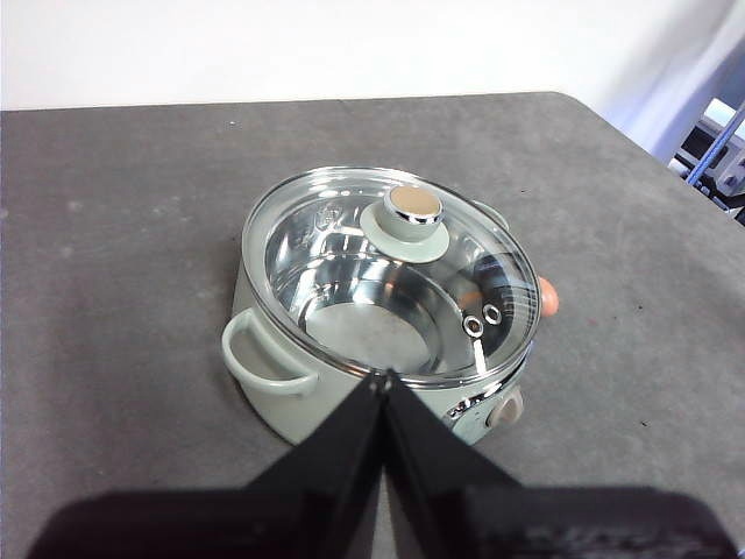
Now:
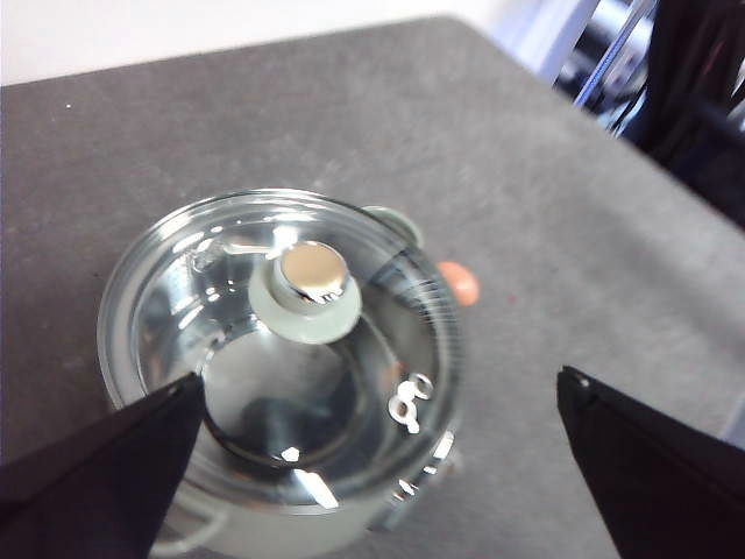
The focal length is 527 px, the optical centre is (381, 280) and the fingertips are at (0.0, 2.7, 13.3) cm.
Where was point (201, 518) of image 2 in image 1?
[299, 375]
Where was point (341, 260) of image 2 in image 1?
[437, 201]
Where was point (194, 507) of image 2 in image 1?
[296, 365]
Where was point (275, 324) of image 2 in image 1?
[378, 242]
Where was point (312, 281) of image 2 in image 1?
[412, 210]
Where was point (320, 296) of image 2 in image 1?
[417, 219]
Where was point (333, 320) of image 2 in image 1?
[423, 246]
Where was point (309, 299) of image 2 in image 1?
[408, 221]
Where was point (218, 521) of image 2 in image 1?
[312, 376]
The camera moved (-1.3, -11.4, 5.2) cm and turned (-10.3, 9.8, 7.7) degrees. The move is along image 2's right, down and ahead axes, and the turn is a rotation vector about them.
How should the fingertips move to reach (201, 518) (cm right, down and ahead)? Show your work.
Match in image 1: (299, 375)
Lens distortion: small
Without the rotation = (299, 375) rotated by (10.3, -9.8, -7.7) degrees = (213, 298)
Disparity in y = 298 − 518 = -220 px
Pixels from centre = 298 − 280 = 18 px
Depth = (focal length × move down − pixels from centre × move ahead) ÷ disparity = (527 × (-11.4) − 18 × 5.2) ÷ (-220) = (-6007.8 − 93.6) ÷ (-220) = -6101.4 ÷ (-220) = 27.7 cm
Right of the camera ≈ -9.3 cm
Down from the camera ≈ 12.4 cm
From the fingertips = (right, down, depth) − fingertips = (-9.3, 12.4, 27.7) − (0.0, 2.7, 13.3) = (-9.3, 9.7, 14.4) cm
If I closed now, would that point be between the fingertips? no
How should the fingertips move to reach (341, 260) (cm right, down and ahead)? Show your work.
Match in image 1: (437, 201)
Lens distortion: small
Without the rotation = (437, 201) rotated by (10.3, -9.8, -7.7) degrees = (329, 100)
Disparity in y = 100 − 260 = -160 px
Pixels from centre = 100 − 280 = -180 px
Depth = (focal length × move down − pixels from centre × move ahead) ÷ disparity = (527 × (-11.4) − (-180) × 5.2) ÷ (-160) = (-6007.8 − (-936)) ÷ (-160) = -5071.8 ÷ (-160) = 31.7 cm
Right of the camera = (x − centre x) × depth ÷ focal length = (341 − 381) × 31.7 ÷ 527 = -2.4 cm
Down from the camera = (y − centre y) × depth ÷ focal length = (260 − 280) × 31.7 ÷ 527 = -1.2 cm
From the fingertips = (right, down, depth) − fingertips = (-2.4, -1.2, 31.7) − (0.0, 2.7, 13.3) = (-2.4, -3.9, 18.4) cm
If I closed now, would that point be between the fingertips? no
